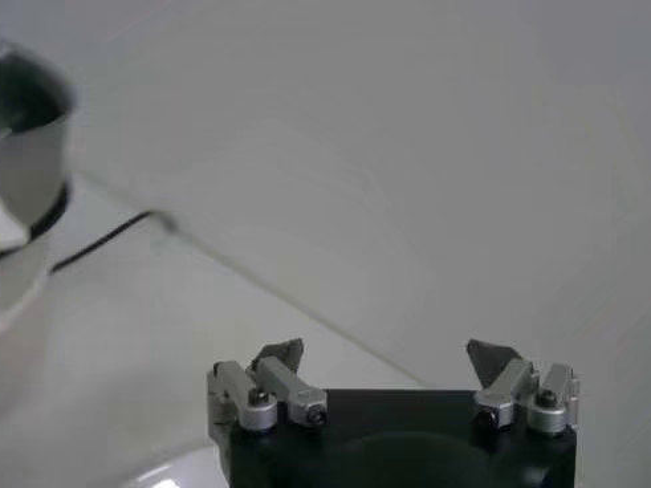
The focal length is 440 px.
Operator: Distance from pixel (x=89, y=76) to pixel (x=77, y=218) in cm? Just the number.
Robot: 29.0
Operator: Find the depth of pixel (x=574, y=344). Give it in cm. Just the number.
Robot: 41.0
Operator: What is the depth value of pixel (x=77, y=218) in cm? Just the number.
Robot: 52.7
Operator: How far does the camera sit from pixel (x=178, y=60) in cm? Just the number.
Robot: 59.7
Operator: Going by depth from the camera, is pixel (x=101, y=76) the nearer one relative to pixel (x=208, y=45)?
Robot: No
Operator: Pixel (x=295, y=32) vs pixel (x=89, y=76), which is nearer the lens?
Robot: pixel (x=295, y=32)
